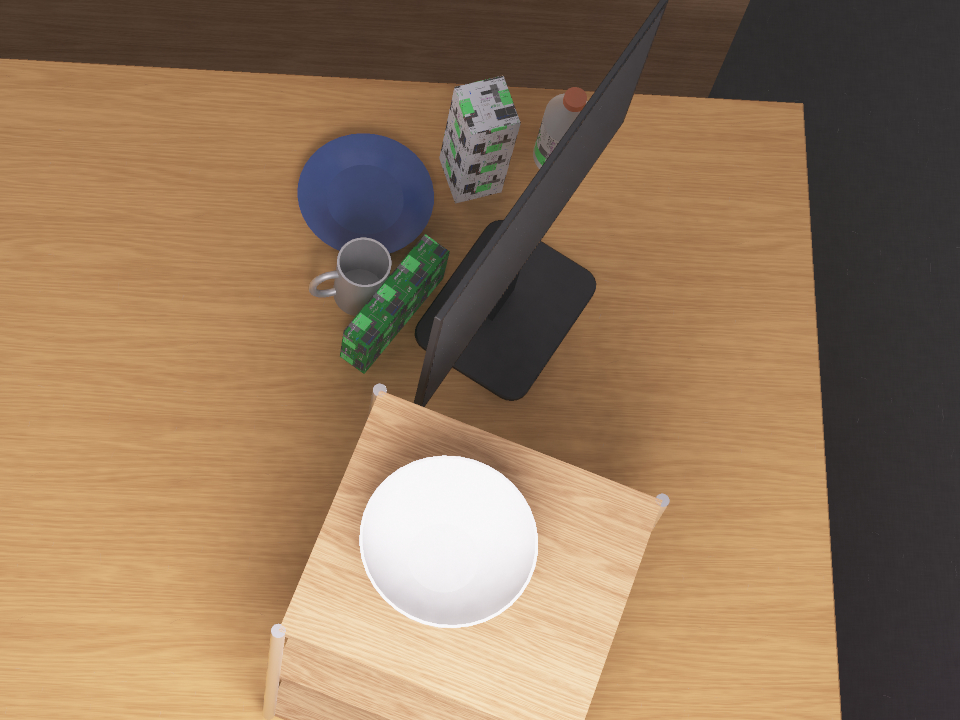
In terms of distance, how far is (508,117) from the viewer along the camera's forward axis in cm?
280.4

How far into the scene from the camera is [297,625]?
233.4 centimetres

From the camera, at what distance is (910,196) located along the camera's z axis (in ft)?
12.38

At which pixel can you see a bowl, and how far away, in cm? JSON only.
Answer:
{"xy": [448, 541], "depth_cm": 238.4}

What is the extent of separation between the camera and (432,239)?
2852mm

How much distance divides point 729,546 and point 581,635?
518 millimetres

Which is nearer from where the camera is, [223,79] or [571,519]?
[571,519]

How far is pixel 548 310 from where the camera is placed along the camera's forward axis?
9.578 feet

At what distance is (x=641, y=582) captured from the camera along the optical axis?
9.199 feet

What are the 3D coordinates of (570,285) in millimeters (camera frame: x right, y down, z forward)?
(120, -99, 2937)

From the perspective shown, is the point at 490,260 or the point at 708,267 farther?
the point at 708,267

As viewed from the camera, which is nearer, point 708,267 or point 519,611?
point 519,611

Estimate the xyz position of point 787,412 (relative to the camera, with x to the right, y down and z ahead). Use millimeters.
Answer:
(405, 69, 2915)

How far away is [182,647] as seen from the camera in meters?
2.71

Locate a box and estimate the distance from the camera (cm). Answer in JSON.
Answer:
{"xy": [479, 139], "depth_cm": 281.0}

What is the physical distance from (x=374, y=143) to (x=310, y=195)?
117mm

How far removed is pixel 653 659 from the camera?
9.081ft

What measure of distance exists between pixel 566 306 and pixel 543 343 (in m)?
0.06

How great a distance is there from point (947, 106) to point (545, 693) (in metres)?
1.86
